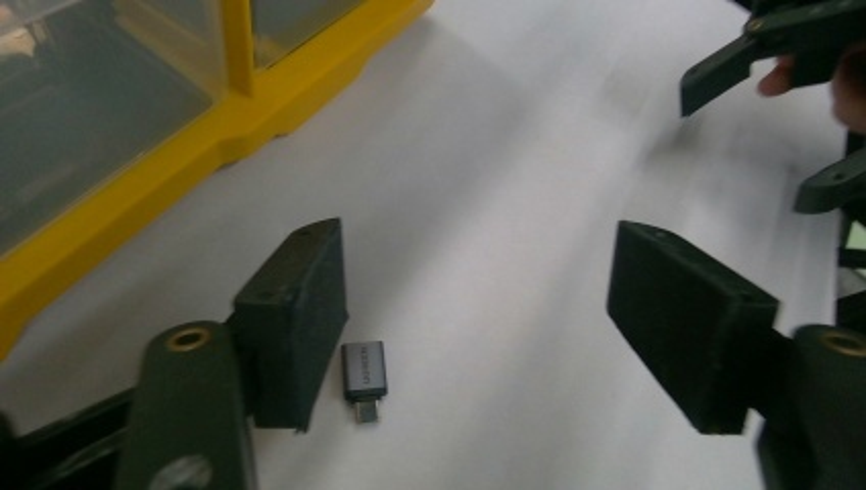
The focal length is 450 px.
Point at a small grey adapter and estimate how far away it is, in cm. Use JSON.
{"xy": [364, 374], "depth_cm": 15.0}
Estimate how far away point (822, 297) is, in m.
0.24
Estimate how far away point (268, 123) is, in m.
0.17
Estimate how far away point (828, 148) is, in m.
0.31
